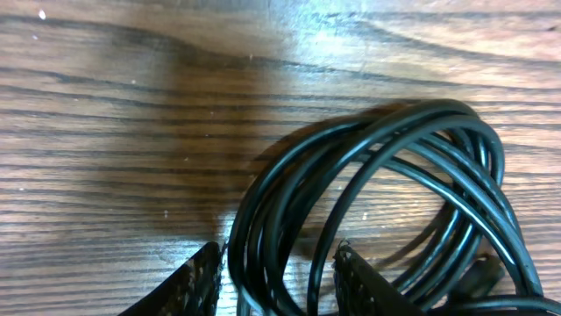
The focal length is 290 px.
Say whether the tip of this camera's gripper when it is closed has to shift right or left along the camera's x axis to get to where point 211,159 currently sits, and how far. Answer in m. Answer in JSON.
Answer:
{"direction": "left", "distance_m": 0.022}

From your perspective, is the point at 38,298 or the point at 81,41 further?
the point at 38,298

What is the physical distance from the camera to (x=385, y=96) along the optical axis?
9.5 centimetres

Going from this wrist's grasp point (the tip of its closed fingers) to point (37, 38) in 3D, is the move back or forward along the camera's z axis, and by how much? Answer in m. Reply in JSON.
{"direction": "back", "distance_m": 0.019}

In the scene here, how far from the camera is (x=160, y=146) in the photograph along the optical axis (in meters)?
0.09

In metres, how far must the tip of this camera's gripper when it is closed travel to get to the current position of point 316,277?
0.01

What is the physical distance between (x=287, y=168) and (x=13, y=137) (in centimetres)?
8.2

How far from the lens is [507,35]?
0.307 feet

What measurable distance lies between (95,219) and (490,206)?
134mm

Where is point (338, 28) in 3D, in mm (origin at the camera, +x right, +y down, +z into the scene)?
(17, -39, 86)

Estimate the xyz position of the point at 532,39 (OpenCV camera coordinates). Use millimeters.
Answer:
(85, -40, 95)

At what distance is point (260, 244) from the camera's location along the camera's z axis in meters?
0.09

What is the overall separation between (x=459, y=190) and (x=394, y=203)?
0.075ft

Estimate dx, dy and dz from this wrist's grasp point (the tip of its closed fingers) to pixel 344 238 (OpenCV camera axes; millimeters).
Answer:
(25, -3, 15)

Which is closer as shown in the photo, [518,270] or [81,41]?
[81,41]

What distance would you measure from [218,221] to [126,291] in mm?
44

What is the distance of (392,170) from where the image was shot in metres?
0.10

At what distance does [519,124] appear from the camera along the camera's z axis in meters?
0.10

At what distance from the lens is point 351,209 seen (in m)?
0.11

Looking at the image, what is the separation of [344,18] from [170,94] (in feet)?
0.19

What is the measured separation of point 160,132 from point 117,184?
0.02 m

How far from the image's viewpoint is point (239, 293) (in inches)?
3.72

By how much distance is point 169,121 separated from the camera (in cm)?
8.7

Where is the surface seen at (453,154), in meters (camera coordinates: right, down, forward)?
(0.058, -0.001, 0.095)
